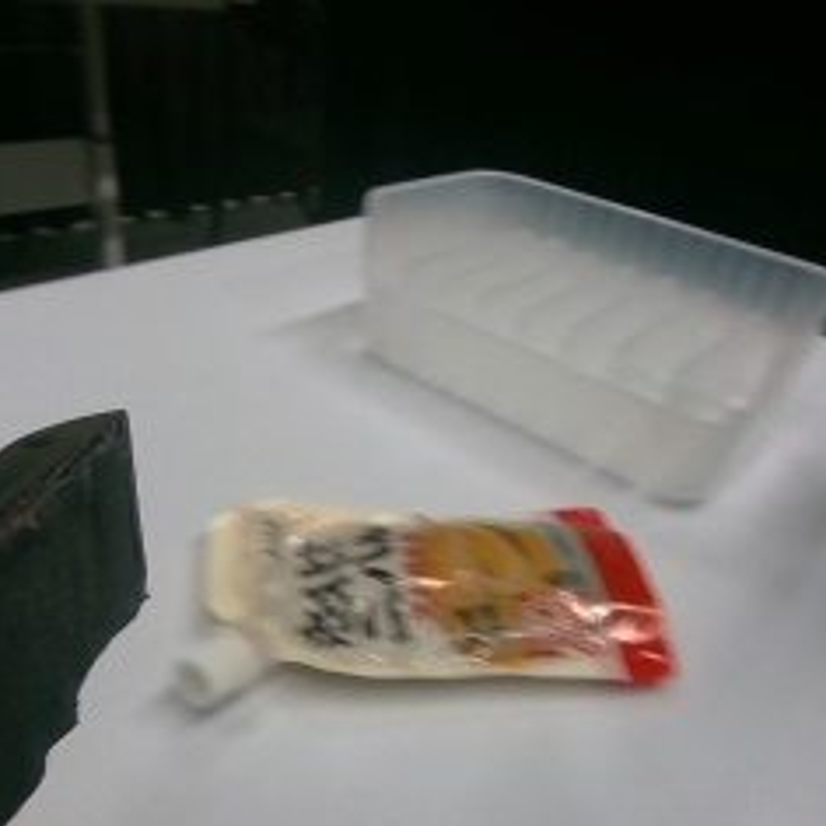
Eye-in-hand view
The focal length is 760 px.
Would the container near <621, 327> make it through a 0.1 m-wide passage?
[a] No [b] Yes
[a]

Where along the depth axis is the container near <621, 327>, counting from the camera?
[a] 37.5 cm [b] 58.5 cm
[a]

